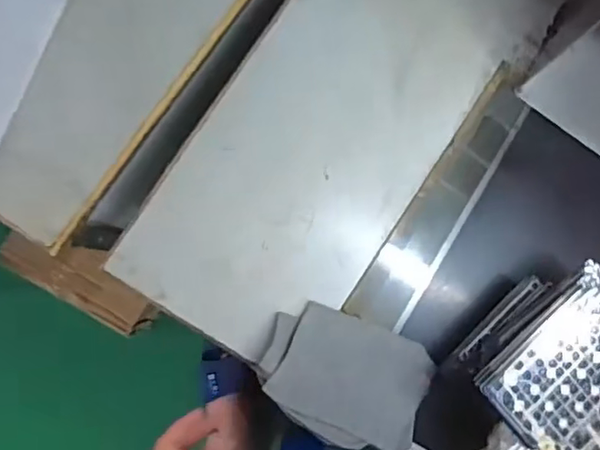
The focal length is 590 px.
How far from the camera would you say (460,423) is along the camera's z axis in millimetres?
584

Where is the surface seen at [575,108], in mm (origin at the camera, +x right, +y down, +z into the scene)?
(287, -121, 593)

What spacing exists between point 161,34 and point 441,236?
334 mm

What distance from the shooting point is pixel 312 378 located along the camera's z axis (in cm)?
53.9

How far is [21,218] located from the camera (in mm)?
570

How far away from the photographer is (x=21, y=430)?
1.933m

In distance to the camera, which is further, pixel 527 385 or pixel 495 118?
pixel 495 118

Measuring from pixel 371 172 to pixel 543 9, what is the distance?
250 mm

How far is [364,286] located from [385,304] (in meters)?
0.027

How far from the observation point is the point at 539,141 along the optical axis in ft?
1.915

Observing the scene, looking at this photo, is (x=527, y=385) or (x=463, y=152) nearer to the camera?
(x=527, y=385)

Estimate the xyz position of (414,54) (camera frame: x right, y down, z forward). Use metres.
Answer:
(0.114, -0.165, 0.579)

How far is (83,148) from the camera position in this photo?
0.588 m

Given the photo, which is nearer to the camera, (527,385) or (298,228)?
(527,385)

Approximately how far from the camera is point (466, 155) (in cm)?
58.0

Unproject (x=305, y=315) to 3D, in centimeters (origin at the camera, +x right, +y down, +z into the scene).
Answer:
(0.7, 8.6, 54.9)

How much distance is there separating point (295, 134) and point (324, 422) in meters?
0.273

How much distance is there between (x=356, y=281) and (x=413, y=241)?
0.070 meters

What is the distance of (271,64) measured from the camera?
568mm

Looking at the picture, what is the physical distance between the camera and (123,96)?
59.5 cm
